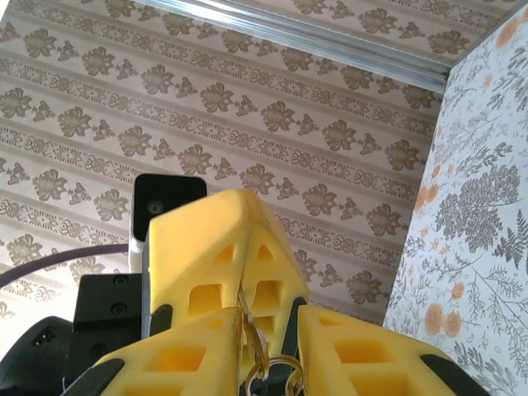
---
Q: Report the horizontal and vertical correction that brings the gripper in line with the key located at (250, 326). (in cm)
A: 0.6 cm to the left; 0.4 cm down
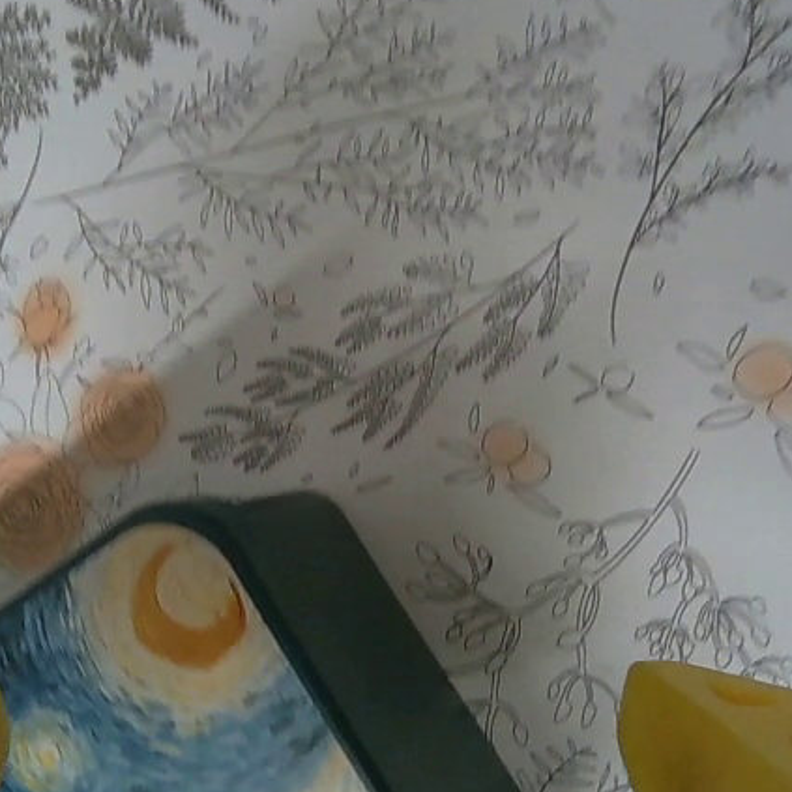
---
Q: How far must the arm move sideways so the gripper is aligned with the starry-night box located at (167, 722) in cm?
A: 2.3 cm to the left
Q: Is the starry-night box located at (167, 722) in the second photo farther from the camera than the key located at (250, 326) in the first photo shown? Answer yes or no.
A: yes
